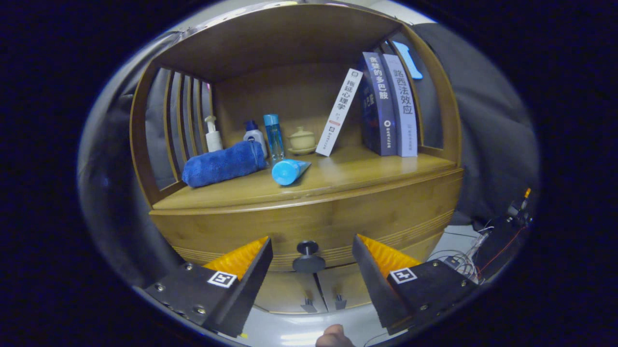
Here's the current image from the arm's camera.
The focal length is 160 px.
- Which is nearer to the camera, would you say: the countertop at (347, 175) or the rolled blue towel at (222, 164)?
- the countertop
